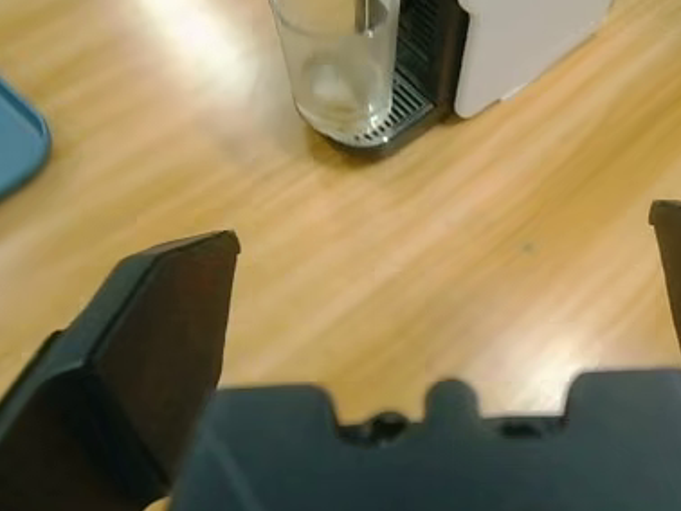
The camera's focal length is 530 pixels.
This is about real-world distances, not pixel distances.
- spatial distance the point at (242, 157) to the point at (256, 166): 12 mm
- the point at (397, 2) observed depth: 296 mm
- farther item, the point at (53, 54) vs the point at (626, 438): the point at (53, 54)
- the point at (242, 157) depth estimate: 393 mm
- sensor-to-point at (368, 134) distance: 363 mm
